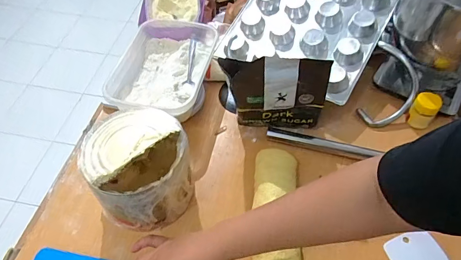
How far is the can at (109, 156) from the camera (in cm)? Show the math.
Endpoints: (135, 108), (135, 230)
True size: about 19.4 cm
Apparent size = 230 - 108 = 122 px
Focal length: about 350 px
Depth = focal length * true size / apparent size = 350 * 19.4 / 122 = 55.7 cm
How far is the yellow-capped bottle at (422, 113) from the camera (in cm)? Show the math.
Endpoints: (435, 93), (412, 127)
True size: about 7.9 cm
Apparent size = sqrt((435 - 412)^2 + (127 - 93)^2) = 41 px
Depth = focal length * true size / apparent size = 350 * 7.9 / 41 = 67.4 cm
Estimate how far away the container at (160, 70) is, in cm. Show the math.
Endpoints: (203, 24), (181, 122)
True size: about 20.4 cm
Apparent size = sqrt((203 - 181)^2 + (122 - 24)^2) = 100 px
Depth = focal length * true size / apparent size = 350 * 20.4 / 100 = 71.4 cm
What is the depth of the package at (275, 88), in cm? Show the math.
Endpoints: (218, 62), (331, 66)
True size: about 19.9 cm
Apparent size = sqrt((331 - 218)^2 + (66 - 62)^2) = 113 px
Depth = focal length * true size / apparent size = 350 * 19.9 / 113 = 61.6 cm
